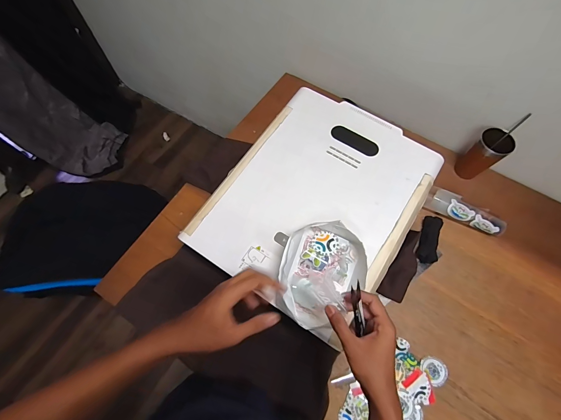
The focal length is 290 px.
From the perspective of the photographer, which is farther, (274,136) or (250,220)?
(274,136)

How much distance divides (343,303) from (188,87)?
184.2 cm

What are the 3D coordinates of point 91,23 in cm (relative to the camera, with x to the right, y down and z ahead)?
(-118.7, -117.5, 183.1)

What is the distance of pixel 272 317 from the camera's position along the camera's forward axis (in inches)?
16.15

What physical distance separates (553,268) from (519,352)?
238 millimetres

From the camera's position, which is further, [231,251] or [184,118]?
[184,118]

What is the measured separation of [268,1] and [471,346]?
6.083 ft

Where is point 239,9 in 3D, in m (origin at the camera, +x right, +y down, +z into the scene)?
(-0.241, -1.169, 1.689)

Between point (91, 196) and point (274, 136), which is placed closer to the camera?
point (274, 136)

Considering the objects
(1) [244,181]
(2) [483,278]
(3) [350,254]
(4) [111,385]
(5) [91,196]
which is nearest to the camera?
(4) [111,385]

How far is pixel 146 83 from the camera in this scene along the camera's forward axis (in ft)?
6.399

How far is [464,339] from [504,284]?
0.176 meters

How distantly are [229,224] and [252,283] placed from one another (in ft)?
0.812

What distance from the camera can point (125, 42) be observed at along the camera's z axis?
1881mm

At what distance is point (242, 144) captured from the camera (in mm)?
910

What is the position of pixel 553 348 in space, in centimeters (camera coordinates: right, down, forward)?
(63.6, 32.4, 67.7)

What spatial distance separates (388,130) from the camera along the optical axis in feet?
2.359

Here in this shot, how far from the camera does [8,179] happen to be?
1.656m

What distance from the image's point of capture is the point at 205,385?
0.636 m

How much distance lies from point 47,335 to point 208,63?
5.615ft

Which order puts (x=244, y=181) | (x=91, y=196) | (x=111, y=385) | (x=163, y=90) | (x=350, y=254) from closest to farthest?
(x=111, y=385)
(x=350, y=254)
(x=244, y=181)
(x=91, y=196)
(x=163, y=90)

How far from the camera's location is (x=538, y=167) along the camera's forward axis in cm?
130.4

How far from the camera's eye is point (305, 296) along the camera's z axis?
0.562 meters
